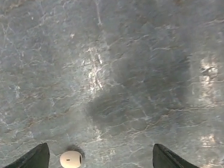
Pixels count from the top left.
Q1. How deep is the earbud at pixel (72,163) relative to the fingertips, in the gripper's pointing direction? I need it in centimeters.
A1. 1.6 cm

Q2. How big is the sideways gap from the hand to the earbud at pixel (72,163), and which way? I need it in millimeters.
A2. Left 24 mm

